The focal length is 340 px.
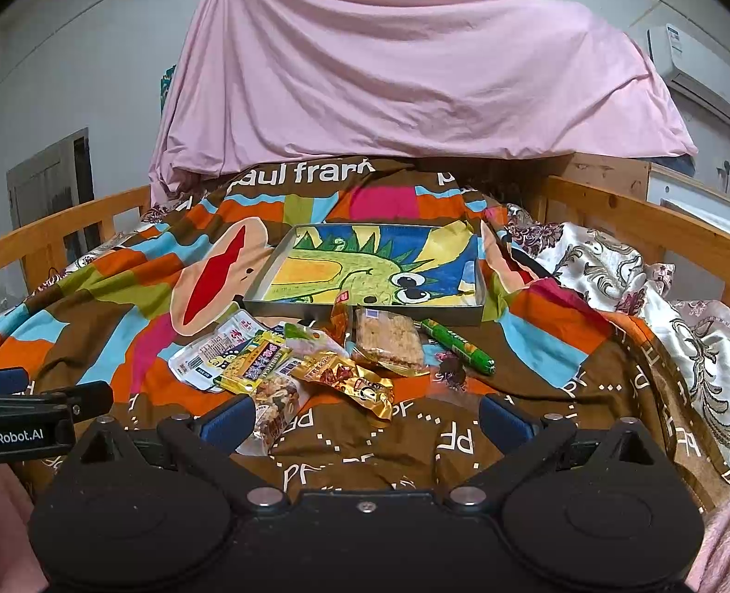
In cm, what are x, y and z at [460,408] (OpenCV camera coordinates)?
(8.4, 9.7, 28.3)

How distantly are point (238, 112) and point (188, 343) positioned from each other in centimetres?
85.0

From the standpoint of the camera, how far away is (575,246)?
469 millimetres

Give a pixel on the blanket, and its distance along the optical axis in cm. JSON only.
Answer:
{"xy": [109, 318], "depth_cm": 39.5}

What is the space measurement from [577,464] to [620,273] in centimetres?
46.4

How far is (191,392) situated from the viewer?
0.332m

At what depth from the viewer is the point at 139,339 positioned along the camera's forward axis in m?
0.373

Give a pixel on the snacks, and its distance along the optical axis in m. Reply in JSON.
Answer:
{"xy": [314, 360], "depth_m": 0.351}

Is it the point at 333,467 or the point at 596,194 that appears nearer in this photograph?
the point at 333,467

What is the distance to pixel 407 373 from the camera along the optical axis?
13.95 inches

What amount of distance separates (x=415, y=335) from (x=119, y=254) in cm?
52.3

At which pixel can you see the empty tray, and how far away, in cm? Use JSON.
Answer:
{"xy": [348, 274], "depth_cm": 59.6}

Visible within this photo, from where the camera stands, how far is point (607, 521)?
38 millimetres

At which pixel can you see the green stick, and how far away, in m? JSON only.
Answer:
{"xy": [458, 346], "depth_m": 0.368}

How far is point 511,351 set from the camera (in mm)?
382

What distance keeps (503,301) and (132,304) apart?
0.559m

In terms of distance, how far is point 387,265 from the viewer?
0.611 m

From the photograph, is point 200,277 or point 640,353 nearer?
point 640,353

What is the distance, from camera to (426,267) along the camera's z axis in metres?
0.597

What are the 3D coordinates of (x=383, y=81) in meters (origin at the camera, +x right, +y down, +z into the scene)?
(0.046, -0.552, 0.760)

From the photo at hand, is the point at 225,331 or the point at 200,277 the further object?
the point at 200,277
